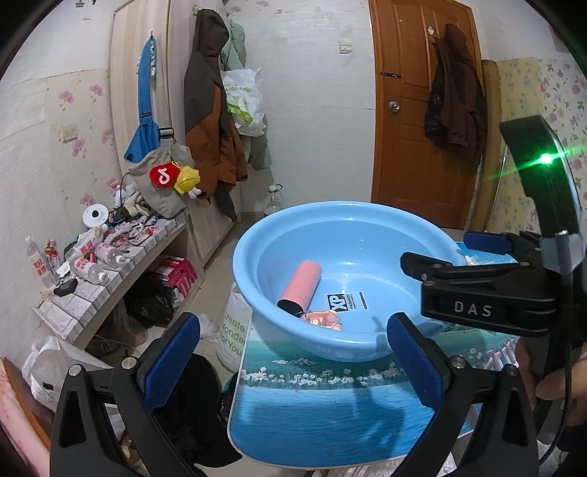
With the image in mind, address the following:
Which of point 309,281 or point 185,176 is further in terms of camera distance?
point 185,176

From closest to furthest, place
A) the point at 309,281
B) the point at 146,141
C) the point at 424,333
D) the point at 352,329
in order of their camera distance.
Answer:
1. the point at 424,333
2. the point at 352,329
3. the point at 309,281
4. the point at 146,141

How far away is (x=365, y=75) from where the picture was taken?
3.632ft

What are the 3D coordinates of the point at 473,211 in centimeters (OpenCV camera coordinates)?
(149.1, -30.8, 141.0)

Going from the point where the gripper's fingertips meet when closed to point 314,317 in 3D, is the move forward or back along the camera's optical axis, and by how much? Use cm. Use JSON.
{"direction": "forward", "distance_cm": 10.4}

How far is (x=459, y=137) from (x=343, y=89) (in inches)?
32.26

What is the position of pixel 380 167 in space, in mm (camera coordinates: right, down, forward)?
(622, -571, 1445)

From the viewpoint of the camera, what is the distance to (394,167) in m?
1.426

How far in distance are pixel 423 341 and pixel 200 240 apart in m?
1.200

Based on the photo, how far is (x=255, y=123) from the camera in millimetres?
967

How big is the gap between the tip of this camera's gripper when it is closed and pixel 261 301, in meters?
0.043

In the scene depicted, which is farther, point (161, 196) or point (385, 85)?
point (385, 85)

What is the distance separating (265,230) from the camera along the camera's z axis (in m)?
0.289

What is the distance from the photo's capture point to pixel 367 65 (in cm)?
106.3

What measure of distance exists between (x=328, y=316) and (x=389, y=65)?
1.630 metres

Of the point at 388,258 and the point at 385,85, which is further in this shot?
the point at 385,85

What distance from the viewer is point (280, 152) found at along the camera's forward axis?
149.8 centimetres

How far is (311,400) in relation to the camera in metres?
0.178

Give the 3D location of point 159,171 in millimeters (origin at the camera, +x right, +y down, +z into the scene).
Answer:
(-532, -308, 748)

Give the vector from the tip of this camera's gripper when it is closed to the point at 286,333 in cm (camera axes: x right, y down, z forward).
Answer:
(-0.4, 2.4, 1.9)

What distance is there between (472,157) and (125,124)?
2108mm

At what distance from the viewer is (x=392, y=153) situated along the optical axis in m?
1.371

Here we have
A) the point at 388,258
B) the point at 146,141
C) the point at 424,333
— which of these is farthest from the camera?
the point at 146,141

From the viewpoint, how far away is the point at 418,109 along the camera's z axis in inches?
45.75

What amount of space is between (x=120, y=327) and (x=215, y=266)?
0.709m

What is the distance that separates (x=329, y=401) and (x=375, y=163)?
156.1cm

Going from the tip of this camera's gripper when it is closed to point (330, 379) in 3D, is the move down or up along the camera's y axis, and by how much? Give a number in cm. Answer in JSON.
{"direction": "down", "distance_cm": 9.7}
